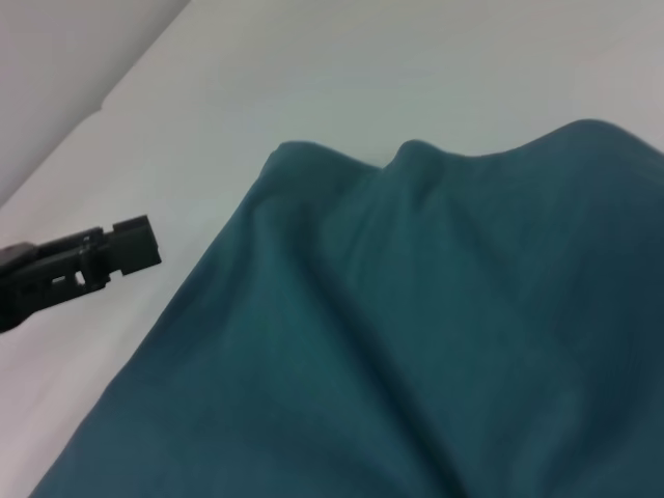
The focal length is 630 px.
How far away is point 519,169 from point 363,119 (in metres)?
0.14

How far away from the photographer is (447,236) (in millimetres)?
299

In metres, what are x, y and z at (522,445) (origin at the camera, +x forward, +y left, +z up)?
(0.219, -0.064, -0.067)

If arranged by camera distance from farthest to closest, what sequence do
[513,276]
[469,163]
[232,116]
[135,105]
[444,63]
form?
1. [135,105]
2. [232,116]
3. [444,63]
4. [469,163]
5. [513,276]

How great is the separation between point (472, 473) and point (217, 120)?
1.306 ft

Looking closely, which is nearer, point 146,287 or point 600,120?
point 600,120

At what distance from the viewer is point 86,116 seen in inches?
29.64

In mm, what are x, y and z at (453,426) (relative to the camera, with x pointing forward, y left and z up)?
(235, -43, -65)

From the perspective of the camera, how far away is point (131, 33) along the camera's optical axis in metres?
0.77

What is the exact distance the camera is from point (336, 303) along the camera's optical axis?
306mm

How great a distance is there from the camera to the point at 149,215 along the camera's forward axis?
48.9 cm

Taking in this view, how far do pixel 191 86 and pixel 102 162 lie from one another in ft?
0.37

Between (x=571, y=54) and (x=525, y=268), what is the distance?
0.15 m

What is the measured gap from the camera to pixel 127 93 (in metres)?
0.70

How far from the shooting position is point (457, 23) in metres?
0.43

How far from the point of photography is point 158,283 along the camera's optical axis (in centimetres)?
41.9

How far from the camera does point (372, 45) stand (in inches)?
18.77

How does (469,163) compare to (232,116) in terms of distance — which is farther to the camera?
(232,116)

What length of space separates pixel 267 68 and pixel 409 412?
0.39 meters

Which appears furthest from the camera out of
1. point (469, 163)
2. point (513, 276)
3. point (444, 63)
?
point (444, 63)

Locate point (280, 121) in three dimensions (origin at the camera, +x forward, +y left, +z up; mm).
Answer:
(476, 43, 98)

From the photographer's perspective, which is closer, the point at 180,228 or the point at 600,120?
the point at 600,120

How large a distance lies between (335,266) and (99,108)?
55.4cm
